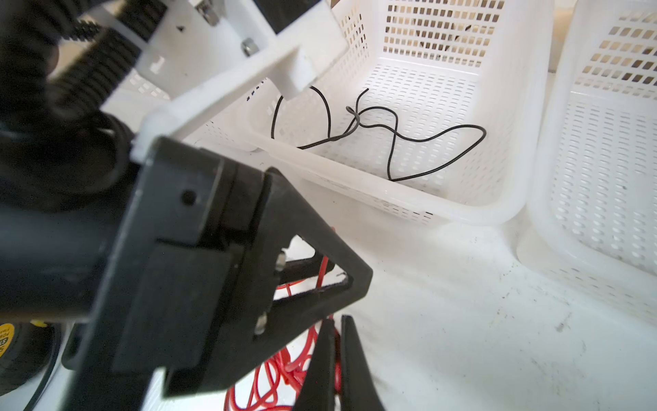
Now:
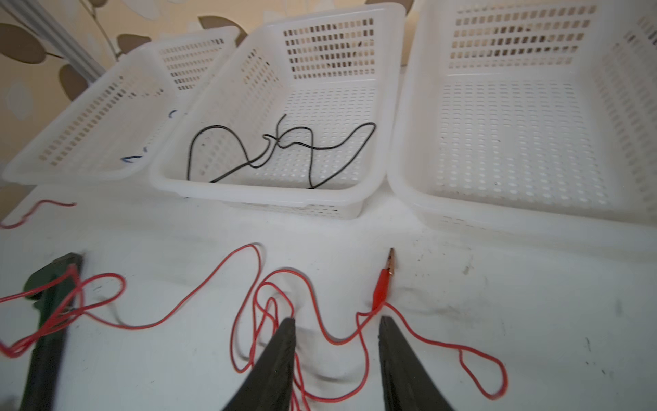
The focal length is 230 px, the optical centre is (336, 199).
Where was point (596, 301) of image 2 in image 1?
out of view
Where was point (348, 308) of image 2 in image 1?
[413, 324]
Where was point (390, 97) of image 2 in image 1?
[535, 107]
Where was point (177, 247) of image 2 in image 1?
hidden
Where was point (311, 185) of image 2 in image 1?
[389, 176]
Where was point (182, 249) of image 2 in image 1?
hidden
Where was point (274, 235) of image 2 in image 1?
[339, 219]
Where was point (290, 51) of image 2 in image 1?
[389, 19]
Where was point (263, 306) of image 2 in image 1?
hidden
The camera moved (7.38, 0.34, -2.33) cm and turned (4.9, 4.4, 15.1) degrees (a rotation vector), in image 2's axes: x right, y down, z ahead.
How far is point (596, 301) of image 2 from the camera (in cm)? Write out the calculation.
Same point in image 1: out of view, so can't triangulate
Depth by eye: about 20.2 cm
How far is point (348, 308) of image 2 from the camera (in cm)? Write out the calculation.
Same point in image 1: (413, 324)
Lens distortion: small, but non-square pixels can throw off triangulation
Depth by eye: about 24.0 cm
